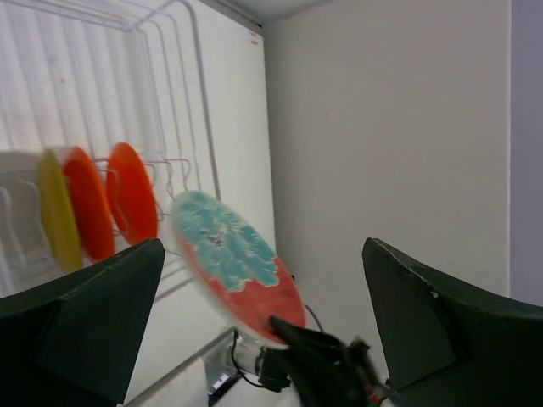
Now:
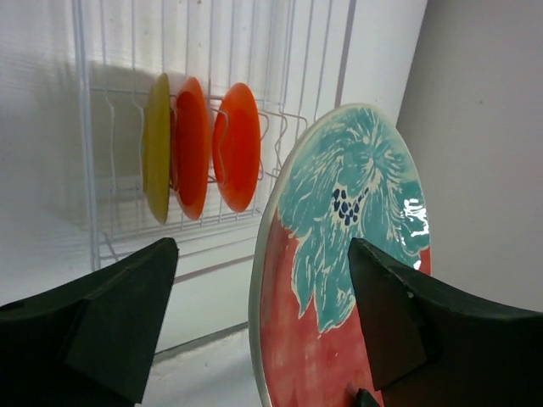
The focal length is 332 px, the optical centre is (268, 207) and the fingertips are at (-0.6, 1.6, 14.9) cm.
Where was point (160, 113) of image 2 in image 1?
[54, 183]
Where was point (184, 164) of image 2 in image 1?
[85, 225]
